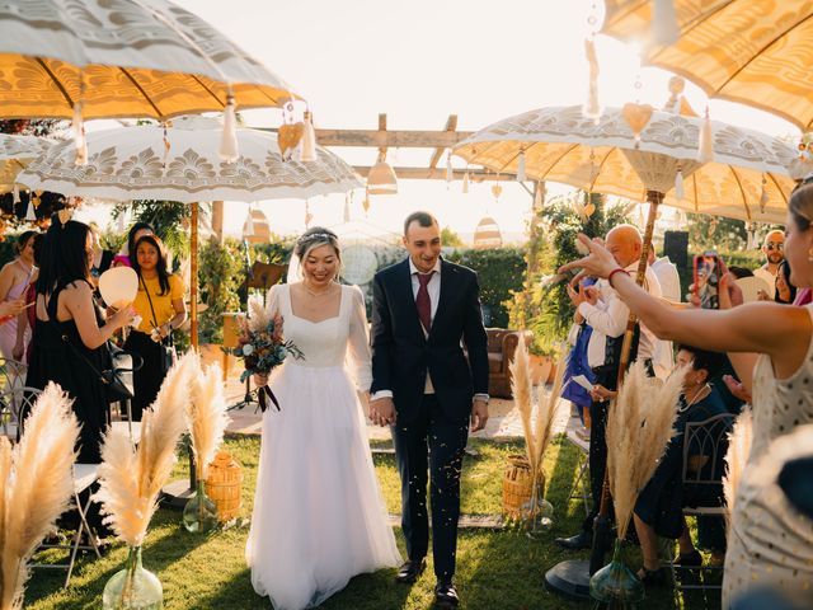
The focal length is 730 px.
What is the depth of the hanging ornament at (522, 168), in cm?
482.2
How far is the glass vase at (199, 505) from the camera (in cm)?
546.9
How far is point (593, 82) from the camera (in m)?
2.45
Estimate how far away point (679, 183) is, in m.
4.06
